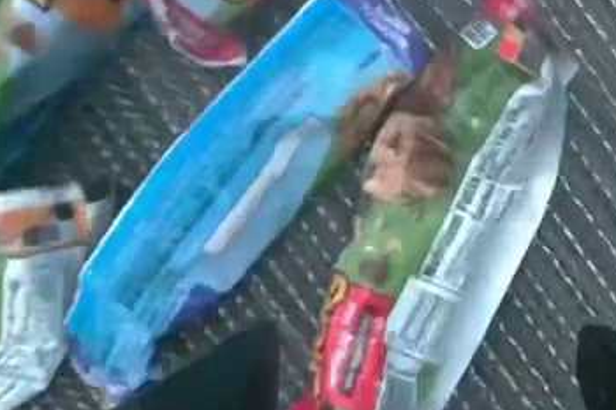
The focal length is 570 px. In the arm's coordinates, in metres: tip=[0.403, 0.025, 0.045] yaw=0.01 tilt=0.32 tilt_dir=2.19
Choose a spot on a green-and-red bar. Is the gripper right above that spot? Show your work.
Green-and-red bar: pixel (430, 289)
Spot straight below the gripper: (451, 315)
Offset right in the picture ~ -0.005 m
Offset up in the picture ~ 0.007 m
Picture right, in the arm's axes = (cos(yaw), sin(yaw)) = (cos(0.01), sin(0.01)) = (1.000, 0.010)
Picture up, in the arm's axes = (-sin(yaw), cos(yaw)) = (-0.010, 1.000)
Move = offset right * picture right + offset up * picture up = -0.005 * (1.000, 0.010) + 0.007 * (-0.010, 1.000) = (-0.005, 0.007) m
New position = tip + move = (0.403, 0.025) + (-0.005, 0.007) = (0.398, 0.032) m
Length of the move = sqrt((-0.005)**2 + 0.007**2) = 0.009 m
Lined up (within 0.02 m)? 0.009 < 0.02, so yes
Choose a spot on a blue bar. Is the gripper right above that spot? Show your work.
Blue bar: pixel (238, 201)
Spot straight below the gripper: (451, 315)
Offset right in the picture ~ -0.054 m
Offset up in the picture ~ 0.028 m
Picture right, in the arm's axes = (cos(yaw), sin(yaw)) = (cos(0.01), sin(0.01)) = (1.000, 0.010)
Picture up, in the arm's axes = (-sin(yaw), cos(yaw)) = (-0.010, 1.000)
Move = offset right * picture right + offset up * picture up = -0.054 * (1.000, 0.010) + 0.028 * (-0.010, 1.000) = (-0.054, 0.027) m
New position = tip + move = (0.403, 0.025) + (-0.054, 0.027) = (0.349, 0.052) m
Length of the move = sqrt((-0.054)**2 + 0.027**2) = 0.060 m
Lined up (within 0.02 m)? 0.060 >= 0.02, so no
